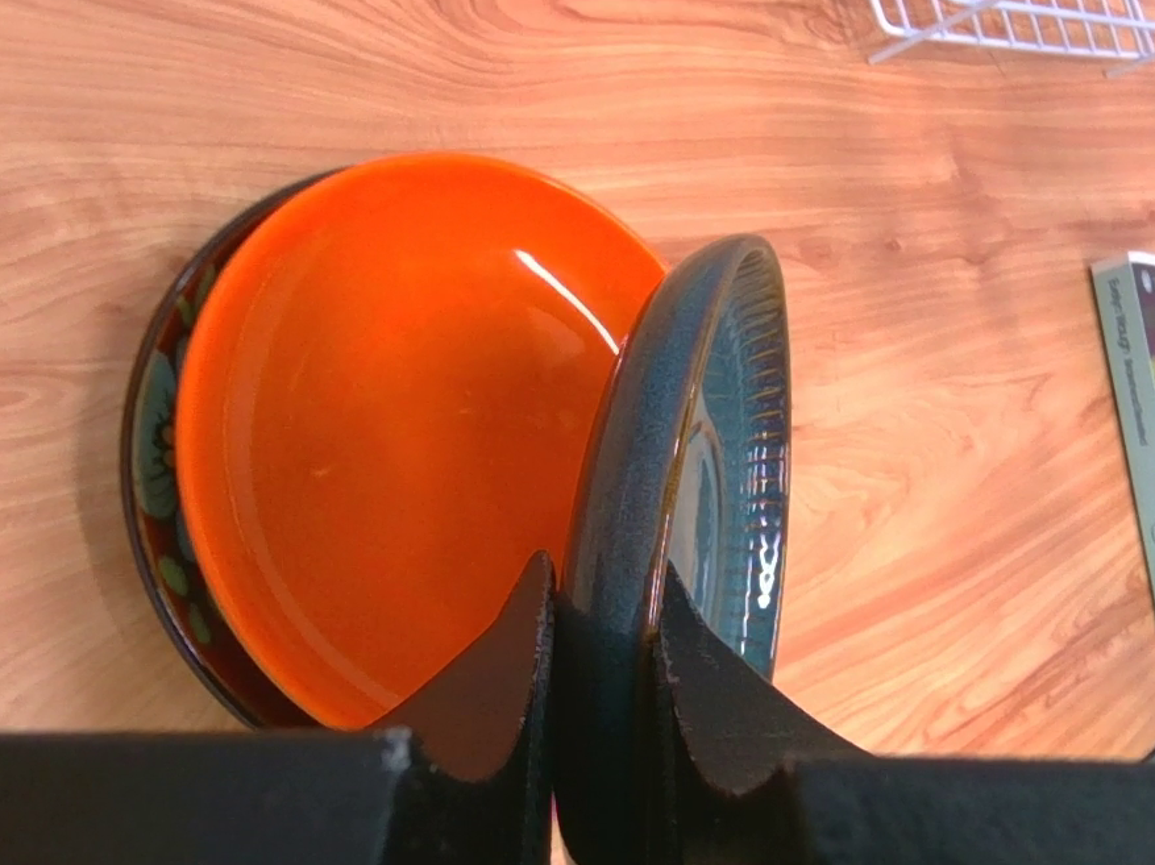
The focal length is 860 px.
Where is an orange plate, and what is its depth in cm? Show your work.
Position in the image: (424, 302)
Edge pixels: (288, 695), (480, 158)
Size in the image = sqrt((480 - 288)^2 + (695 - 158)^2) = 570 px
Real size ≈ 13.4 cm
Distance from the camera = focal length * real size / size in the image = 860 * 13.4 / 570 = 20.2 cm
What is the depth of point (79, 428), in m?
0.185
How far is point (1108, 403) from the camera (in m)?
0.442
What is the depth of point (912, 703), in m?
0.319
